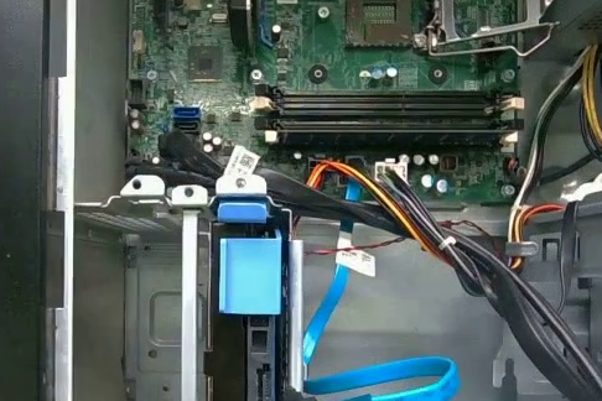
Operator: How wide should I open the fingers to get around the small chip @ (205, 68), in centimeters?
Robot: 2.1
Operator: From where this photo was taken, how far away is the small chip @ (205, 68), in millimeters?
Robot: 310
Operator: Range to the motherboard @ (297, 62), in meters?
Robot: 0.309
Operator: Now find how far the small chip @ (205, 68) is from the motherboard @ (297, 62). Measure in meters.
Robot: 0.059
